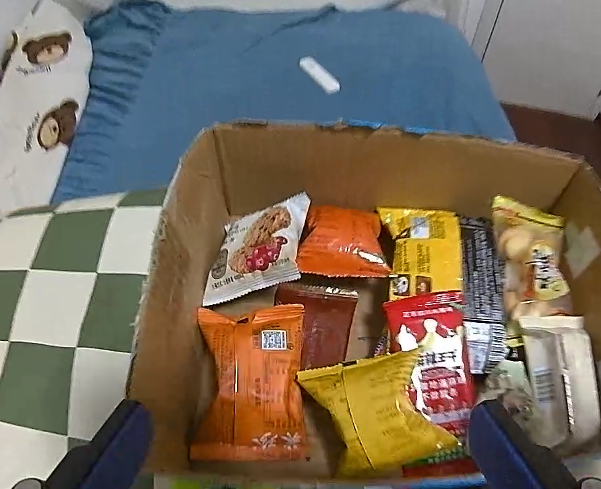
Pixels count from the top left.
the point at (324, 238) camera range ... 33.0 centimetres
the point at (62, 111) depth estimate ... 101.7 centimetres
closest to lens, the point at (554, 185) or the point at (414, 359) ... the point at (414, 359)
the point at (306, 445) depth estimate ... 26.5 centimetres
